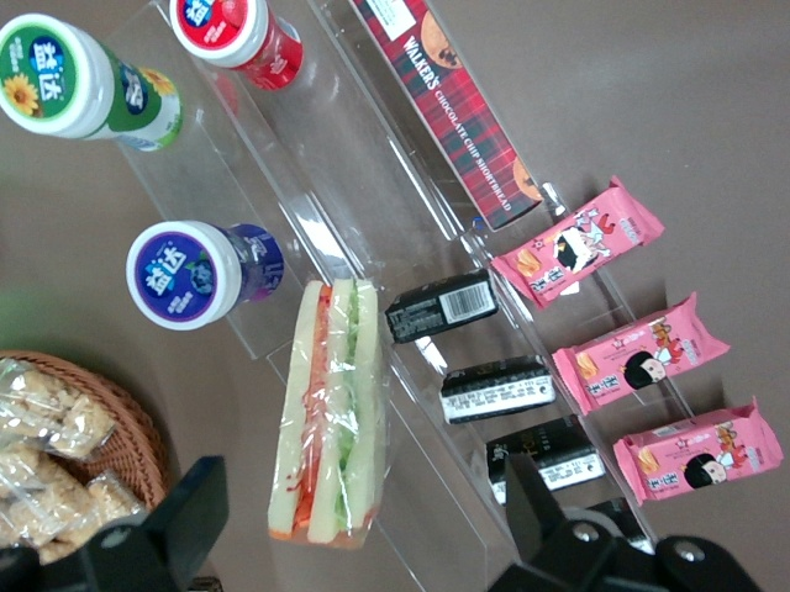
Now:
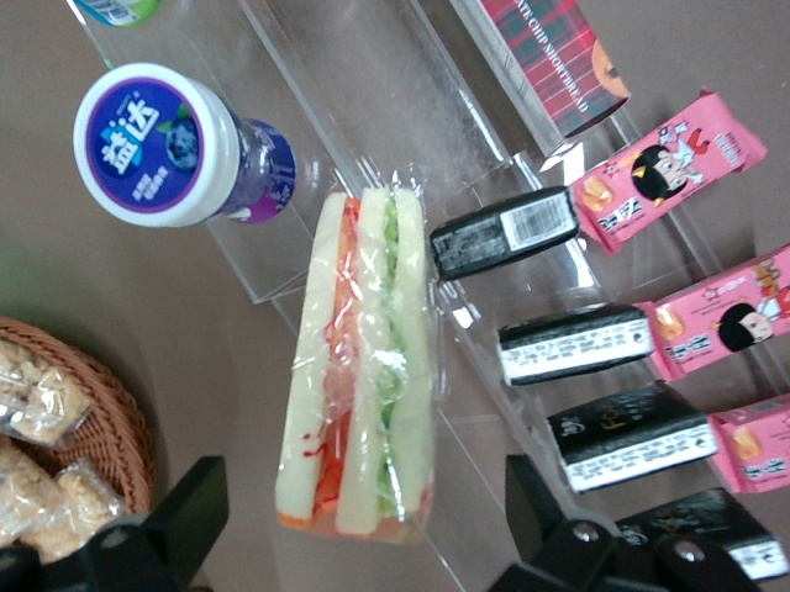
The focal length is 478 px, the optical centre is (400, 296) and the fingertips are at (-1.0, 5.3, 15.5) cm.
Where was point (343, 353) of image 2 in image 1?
[315, 416]
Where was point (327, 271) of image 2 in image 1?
[305, 351]
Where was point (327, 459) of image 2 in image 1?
[303, 492]
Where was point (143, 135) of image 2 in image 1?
[175, 270]
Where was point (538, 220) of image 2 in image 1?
[467, 301]
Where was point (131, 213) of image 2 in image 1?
[166, 321]
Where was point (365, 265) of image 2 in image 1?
[333, 346]
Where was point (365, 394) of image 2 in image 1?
[329, 447]
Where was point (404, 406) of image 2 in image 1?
[356, 454]
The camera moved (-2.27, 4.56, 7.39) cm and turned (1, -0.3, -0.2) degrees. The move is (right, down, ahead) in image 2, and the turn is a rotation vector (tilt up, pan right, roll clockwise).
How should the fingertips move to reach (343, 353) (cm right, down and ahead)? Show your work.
Same point in image 1: (315, 416)
Lens distortion: small
Without the rotation = (315, 416) rotated by (-1, 0.3, 0.2) degrees = (317, 424)
Disparity in y = 424 − 353 = 71 px
Pixels from centre = 424 − 296 = 128 px
Depth = (focal length × move down − pixels from centre × move ahead) ÷ disparity = (478 × 4.56 − 128 × 7.39) ÷ 71 = (2179.68 − 945.92) ÷ 71 = 1233.76 ÷ 71 = 17.4 cm
Right of the camera = (x − centre x) × depth ÷ focal length = (343 − 400) × 17.4 ÷ 478 = -2.1 cm
Down from the camera = (y − centre y) × depth ÷ focal length = (353 − 296) × 17.4 ÷ 478 = 2.1 cm
Offset = (right, down, depth) − fingertips = (-2.1, 2.1, 17.4) − (-1.0, 5.3, 15.5) = (-1.1, -3.2, 1.9) cm
Is that point where the fingertips would close? no
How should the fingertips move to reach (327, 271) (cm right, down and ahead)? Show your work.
Same point in image 1: (305, 351)
Lens distortion: small
Without the rotation = (305, 351) rotated by (-1, 0.3, 0.2) degrees = (307, 359)
Disparity in y = 359 − 271 = 88 px
Pixels from centre = 359 − 296 = 63 px
Depth = (focal length × move down − pixels from centre × move ahead) ÷ disparity = (478 × 4.56 − 63 × 7.39) ÷ 88 = (2179.68 − 465.57) ÷ 88 = 1714.11 ÷ 88 = 19.5 cm
Right of the camera = (x − centre x) × depth ÷ focal length = (327 − 400) × 19.5 ÷ 478 = -3.0 cm
Down from the camera = (y − centre y) × depth ÷ focal length = (271 − 296) × 19.5 ÷ 478 = -1.0 cm
Offset = (right, down, depth) − fingertips = (-3.0, -1.0, 19.5) − (-1.0, 5.3, 15.5) = (-2.0, -6.3, 4.0) cm
Is that point where the fingertips would close? no
